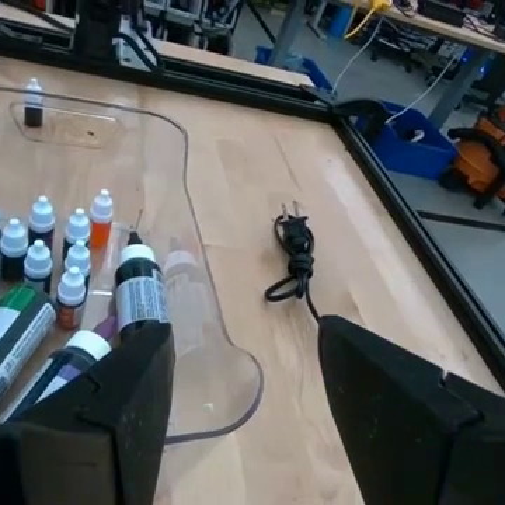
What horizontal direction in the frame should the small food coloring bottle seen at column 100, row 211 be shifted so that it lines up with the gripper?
right
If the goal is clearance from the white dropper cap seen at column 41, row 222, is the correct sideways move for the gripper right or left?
right
